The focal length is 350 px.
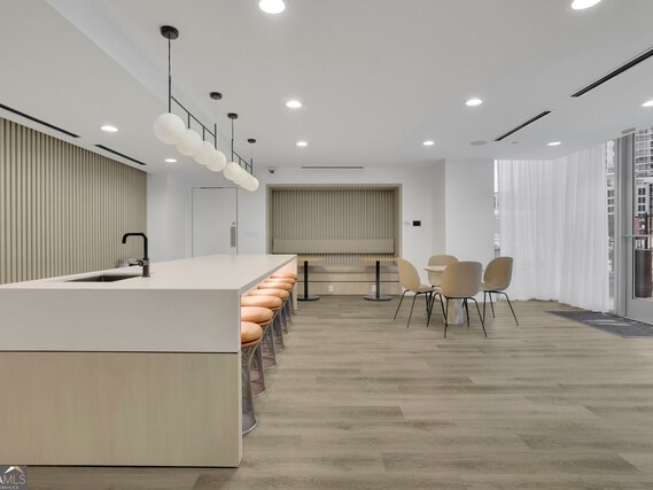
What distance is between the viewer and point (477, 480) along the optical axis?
1.65 m

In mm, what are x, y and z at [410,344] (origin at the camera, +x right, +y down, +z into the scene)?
(887, 1059, 3779)

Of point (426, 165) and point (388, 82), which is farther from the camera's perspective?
point (426, 165)

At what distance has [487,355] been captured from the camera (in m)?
3.45

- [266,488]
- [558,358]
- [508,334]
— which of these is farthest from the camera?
[508,334]

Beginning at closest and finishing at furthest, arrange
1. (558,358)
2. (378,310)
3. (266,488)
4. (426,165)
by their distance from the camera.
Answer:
(266,488) → (558,358) → (378,310) → (426,165)

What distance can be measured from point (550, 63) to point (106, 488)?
3969 mm

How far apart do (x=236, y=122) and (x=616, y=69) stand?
368 cm

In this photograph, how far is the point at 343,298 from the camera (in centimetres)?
698

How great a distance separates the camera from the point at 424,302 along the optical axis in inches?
253

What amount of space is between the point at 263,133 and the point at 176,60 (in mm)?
1985

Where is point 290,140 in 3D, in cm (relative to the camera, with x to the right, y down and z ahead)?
(-51, -149, 506)

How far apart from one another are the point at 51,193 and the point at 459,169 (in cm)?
612

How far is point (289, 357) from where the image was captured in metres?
3.34

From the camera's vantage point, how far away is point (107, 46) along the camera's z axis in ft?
7.58

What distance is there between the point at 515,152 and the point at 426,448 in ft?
17.6

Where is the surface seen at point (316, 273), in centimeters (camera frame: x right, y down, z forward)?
(-22, 60, 748)

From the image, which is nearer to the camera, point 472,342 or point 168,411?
point 168,411

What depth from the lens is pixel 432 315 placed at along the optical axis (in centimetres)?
531

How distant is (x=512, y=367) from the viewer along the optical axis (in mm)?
3111

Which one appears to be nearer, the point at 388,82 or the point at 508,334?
the point at 388,82

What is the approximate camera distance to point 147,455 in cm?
170

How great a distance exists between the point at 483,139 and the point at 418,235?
249 centimetres
